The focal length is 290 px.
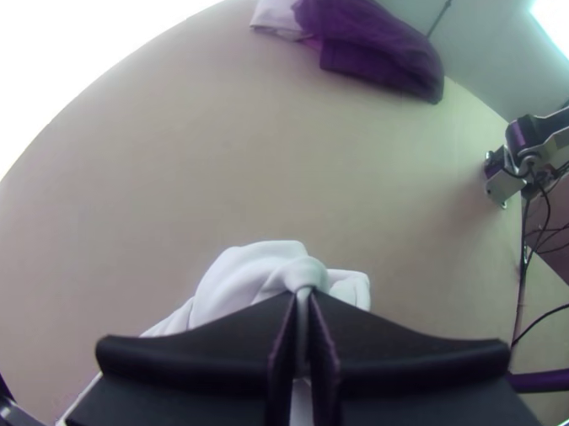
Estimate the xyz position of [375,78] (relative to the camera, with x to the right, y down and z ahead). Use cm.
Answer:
(15.3, -23.2, 44.4)

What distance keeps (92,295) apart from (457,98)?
71.9cm

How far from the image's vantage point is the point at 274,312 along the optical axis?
0.079m

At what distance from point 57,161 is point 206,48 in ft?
0.995

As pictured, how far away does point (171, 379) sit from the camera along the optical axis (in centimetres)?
3.8

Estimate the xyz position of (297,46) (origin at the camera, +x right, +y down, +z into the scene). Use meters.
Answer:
(0.021, -0.310, 0.477)

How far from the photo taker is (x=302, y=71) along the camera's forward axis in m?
0.442

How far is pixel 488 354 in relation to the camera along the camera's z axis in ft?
0.113

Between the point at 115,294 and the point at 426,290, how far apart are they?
34.5 cm

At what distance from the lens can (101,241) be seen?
0.880ft

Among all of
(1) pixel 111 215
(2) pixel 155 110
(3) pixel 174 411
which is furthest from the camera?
(2) pixel 155 110

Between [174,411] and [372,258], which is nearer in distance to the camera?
[174,411]

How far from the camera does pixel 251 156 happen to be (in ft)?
1.141

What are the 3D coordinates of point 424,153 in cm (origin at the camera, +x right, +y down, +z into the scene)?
(21.8, -9.5, 41.2)

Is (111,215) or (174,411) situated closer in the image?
(174,411)

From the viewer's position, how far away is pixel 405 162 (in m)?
0.393

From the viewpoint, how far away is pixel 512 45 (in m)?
1.068

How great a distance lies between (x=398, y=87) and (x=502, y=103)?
1553 mm

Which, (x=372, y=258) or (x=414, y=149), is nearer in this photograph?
(x=372, y=258)

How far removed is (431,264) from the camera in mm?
327

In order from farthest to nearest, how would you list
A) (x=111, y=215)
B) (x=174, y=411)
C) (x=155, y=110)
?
(x=155, y=110), (x=111, y=215), (x=174, y=411)

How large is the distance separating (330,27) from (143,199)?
14.50 inches

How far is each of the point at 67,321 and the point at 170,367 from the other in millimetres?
291
